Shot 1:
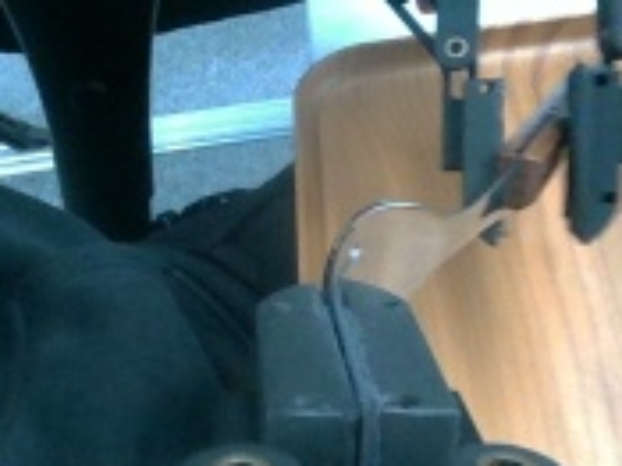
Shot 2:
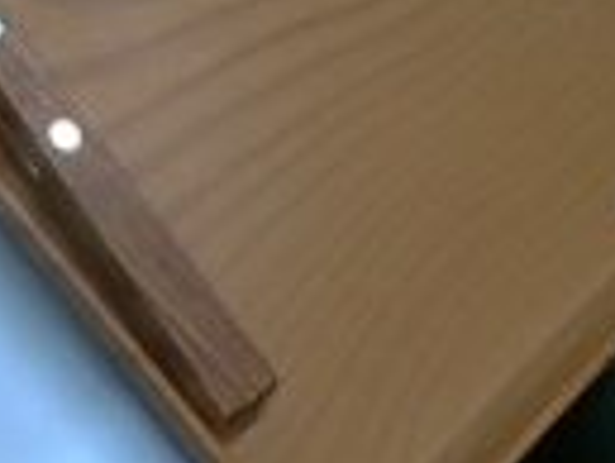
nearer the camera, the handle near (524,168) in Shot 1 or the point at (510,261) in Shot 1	The handle near (524,168) in Shot 1
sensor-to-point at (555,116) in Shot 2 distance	27 centimeters
